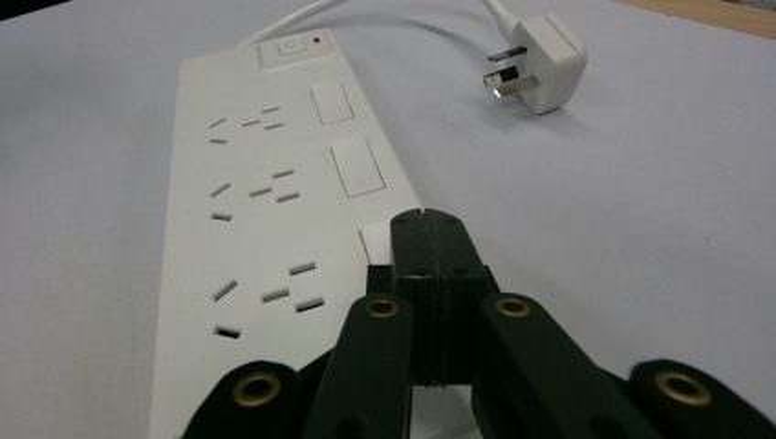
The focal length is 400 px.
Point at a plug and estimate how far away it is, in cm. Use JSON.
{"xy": [546, 57], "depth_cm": 17.1}
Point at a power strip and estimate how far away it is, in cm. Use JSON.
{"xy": [290, 187], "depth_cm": 14.1}
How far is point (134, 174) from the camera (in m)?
0.192
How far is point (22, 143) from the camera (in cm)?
21.7
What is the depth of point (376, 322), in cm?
6.7
